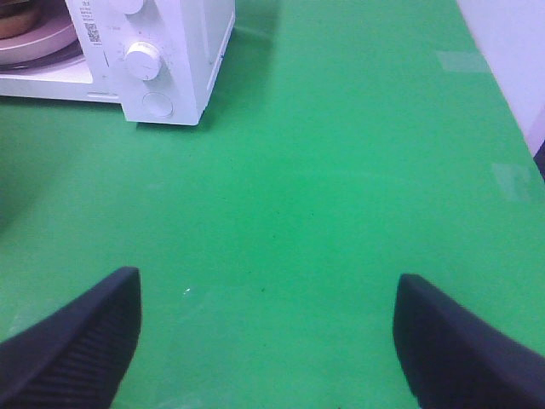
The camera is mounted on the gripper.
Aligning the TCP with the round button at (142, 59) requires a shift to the left.
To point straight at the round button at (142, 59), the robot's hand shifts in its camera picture up.
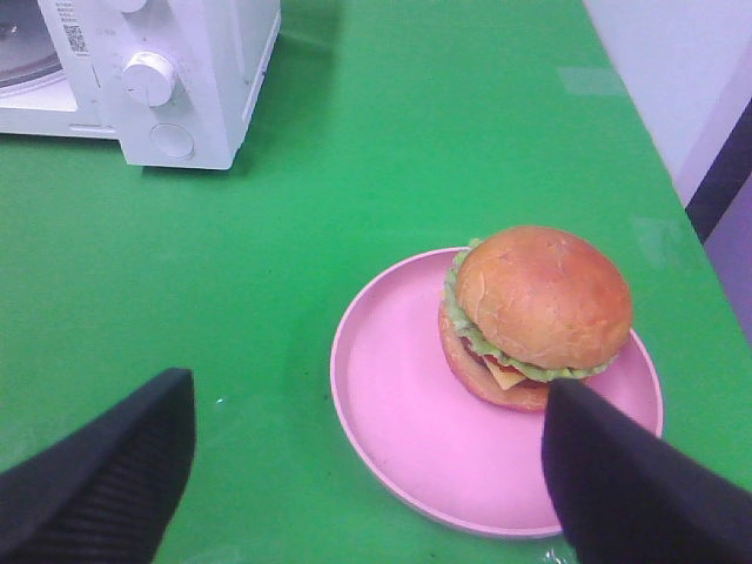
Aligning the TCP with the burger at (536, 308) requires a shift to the right.
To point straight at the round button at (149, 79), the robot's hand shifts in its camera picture up.
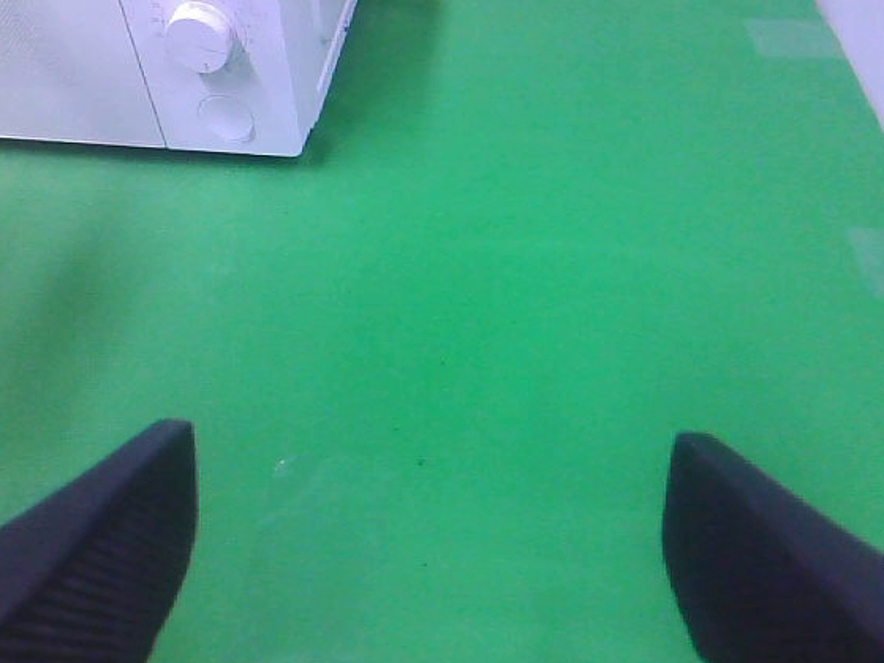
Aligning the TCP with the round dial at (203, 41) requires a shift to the left.
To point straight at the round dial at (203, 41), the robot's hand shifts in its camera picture up.
